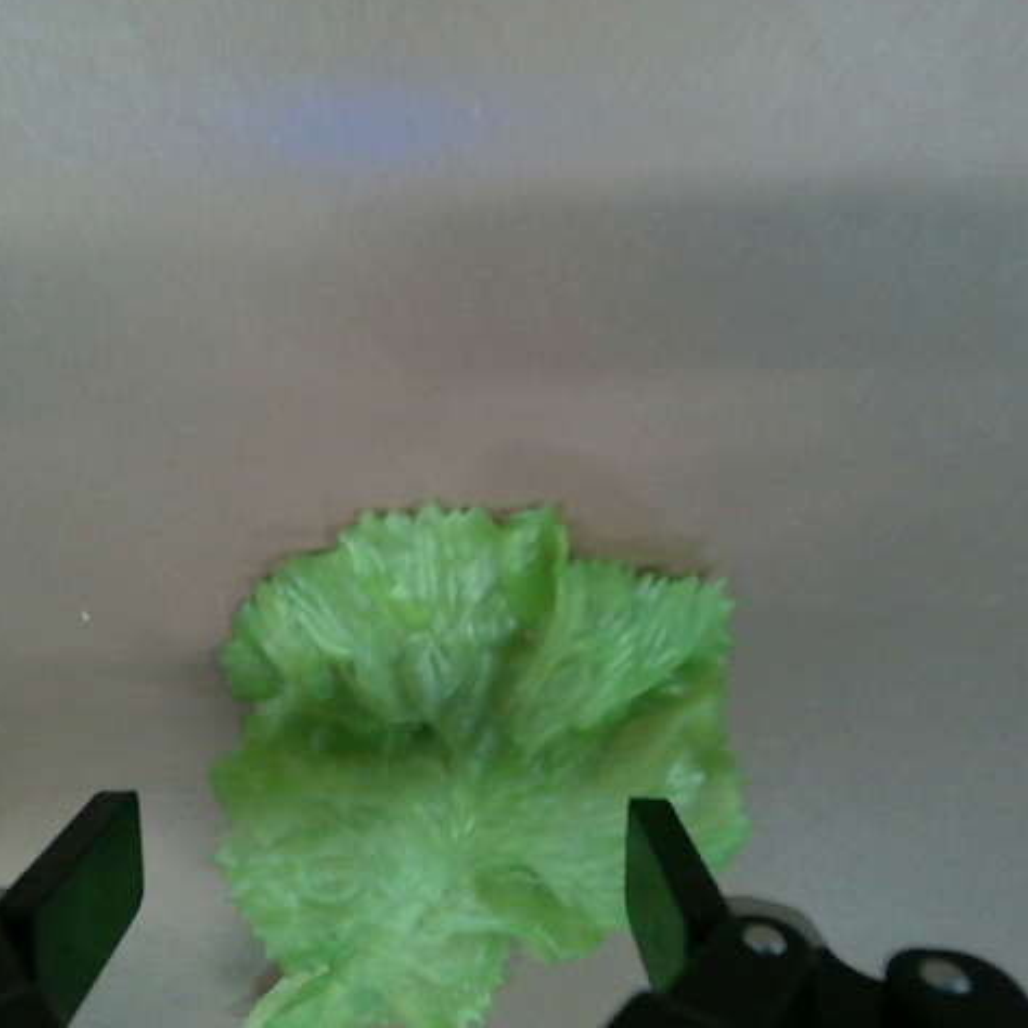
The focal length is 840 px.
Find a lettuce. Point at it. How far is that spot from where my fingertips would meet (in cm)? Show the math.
Where the fingertips would meet: pixel (390, 816), depth ≈ 16.4 cm
Lettuce: pixel (471, 747), depth ≈ 18.2 cm
Forward = object depth - fingertip depth = 18.2 - 16.4 = 1.8 cm
Right of the fingertips ≈ 1.6 cm
Down from the fingertips ≈ -0.9 cm
Total distance = √(forward² + right² + down²) = √(1.8² + 1.6² + (-0.9)²) = 2.6 cm
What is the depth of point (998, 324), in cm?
15.9
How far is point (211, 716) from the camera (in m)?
0.191
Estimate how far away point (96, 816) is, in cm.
13.7
